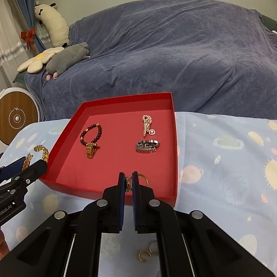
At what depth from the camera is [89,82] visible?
0.785 meters

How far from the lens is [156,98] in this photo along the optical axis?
0.319 metres

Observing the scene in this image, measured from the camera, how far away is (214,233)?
0.155ft

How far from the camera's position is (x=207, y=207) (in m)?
0.167

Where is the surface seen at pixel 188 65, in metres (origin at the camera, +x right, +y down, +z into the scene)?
(0.257, -0.367, 0.605)

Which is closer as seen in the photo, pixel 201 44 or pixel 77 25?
pixel 201 44

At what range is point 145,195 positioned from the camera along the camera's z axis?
3.44 inches

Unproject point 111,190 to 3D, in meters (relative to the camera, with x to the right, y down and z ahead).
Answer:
(-0.018, 0.036, 0.089)

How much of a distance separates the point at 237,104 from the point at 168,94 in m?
0.569

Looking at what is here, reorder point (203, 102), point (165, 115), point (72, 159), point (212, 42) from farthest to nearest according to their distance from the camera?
point (212, 42), point (203, 102), point (165, 115), point (72, 159)

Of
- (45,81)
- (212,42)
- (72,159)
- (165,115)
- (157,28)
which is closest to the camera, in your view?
(72,159)

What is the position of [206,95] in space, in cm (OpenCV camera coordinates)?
(36.0, -22.4, 64.2)

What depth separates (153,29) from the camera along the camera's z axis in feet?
2.653

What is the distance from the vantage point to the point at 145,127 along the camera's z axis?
291 millimetres

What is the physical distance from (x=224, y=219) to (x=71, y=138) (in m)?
0.350

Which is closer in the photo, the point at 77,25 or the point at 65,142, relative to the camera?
the point at 65,142

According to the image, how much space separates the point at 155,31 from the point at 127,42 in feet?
0.810

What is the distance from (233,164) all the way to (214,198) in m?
0.072

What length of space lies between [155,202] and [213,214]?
0.145m

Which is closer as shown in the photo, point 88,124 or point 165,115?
point 165,115

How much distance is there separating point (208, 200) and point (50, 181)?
10.09 inches

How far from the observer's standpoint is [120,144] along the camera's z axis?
28.8cm

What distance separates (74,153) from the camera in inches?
11.51
